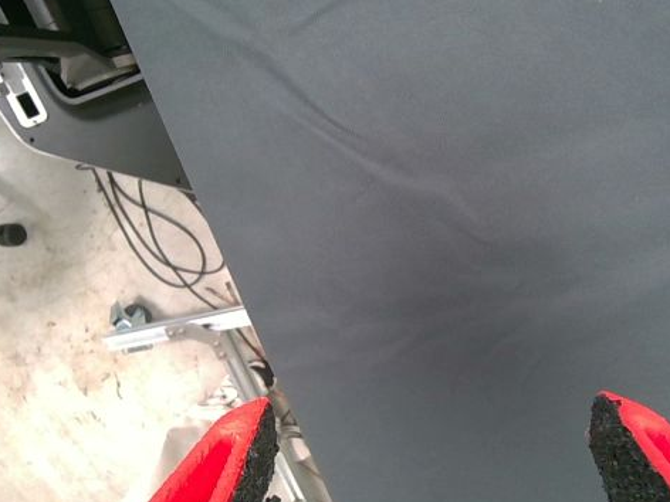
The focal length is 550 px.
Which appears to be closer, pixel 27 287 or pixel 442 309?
pixel 442 309

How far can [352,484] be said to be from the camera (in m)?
0.326

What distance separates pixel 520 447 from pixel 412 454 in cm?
6.1

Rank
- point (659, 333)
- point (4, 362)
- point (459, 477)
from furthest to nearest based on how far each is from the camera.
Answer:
point (4, 362) > point (459, 477) > point (659, 333)

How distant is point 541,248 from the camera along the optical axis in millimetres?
241

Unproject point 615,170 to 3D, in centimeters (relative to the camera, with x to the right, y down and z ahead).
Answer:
(11.7, -3.4, 22.1)

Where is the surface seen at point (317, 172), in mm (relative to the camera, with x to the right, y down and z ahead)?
(-8, -36, 258)

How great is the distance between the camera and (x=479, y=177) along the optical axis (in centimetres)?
23.8

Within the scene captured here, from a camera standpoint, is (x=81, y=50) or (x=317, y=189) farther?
(x=81, y=50)

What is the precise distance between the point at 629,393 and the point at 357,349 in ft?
0.455

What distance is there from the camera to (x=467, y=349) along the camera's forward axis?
270 millimetres

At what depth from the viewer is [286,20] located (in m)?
0.237

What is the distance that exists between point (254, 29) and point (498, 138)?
4.49 inches

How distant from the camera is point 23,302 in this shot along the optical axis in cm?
170.0

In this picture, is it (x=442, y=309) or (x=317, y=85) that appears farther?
(x=442, y=309)

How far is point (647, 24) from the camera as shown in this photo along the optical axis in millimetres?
199

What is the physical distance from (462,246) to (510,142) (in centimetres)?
5.1

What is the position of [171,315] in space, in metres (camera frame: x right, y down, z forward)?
(-0.448, 0.179, 1.540)

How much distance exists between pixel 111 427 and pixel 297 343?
5.741 feet

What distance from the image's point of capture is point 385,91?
236mm

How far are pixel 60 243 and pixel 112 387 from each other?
0.479 metres

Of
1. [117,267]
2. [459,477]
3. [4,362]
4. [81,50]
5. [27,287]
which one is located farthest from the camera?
[4,362]

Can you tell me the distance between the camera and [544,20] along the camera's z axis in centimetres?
20.9
